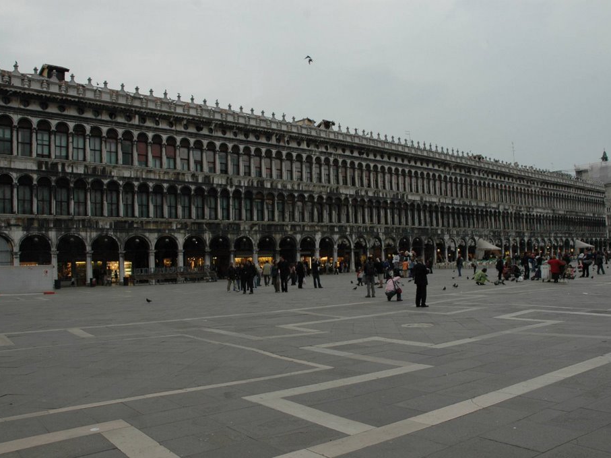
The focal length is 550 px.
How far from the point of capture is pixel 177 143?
167ft

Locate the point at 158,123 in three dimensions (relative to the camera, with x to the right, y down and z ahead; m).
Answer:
(-13.19, -9.47, 49.63)

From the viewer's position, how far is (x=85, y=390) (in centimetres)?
774

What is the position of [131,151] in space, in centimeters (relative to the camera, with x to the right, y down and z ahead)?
(-1514, -678, 4813)

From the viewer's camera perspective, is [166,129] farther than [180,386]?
Yes

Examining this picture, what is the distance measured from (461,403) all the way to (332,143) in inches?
2297

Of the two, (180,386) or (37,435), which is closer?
(37,435)

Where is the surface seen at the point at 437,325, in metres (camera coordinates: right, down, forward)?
(3.34, 2.45, 13.97)

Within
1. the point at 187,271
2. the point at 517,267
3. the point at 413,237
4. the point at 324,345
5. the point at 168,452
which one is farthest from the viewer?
the point at 413,237

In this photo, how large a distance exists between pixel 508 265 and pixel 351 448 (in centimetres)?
3097

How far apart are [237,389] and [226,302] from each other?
632 inches

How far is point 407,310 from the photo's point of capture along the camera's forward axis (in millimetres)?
17826

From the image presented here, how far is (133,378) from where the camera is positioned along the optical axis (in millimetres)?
8533

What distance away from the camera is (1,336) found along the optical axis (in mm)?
13544

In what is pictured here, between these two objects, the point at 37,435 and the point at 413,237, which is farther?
the point at 413,237

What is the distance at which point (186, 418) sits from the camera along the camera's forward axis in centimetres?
636

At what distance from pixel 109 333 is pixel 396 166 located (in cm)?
6136

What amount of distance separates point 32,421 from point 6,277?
29.0m

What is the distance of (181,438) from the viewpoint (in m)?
5.66

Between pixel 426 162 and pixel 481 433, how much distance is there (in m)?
73.2

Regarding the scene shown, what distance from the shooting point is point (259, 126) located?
56.8m

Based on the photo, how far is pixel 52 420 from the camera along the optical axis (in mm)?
6346

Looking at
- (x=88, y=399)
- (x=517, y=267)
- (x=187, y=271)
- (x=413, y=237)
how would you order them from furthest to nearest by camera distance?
(x=413, y=237) → (x=187, y=271) → (x=517, y=267) → (x=88, y=399)
